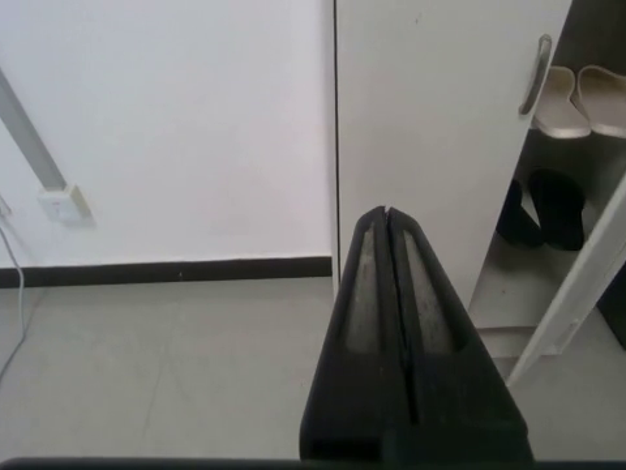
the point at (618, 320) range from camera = 34.7 in
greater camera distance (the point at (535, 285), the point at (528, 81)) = the point at (535, 285)
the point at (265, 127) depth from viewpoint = 31.6 in
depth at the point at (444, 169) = 21.2 in
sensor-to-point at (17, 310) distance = 42.0 in
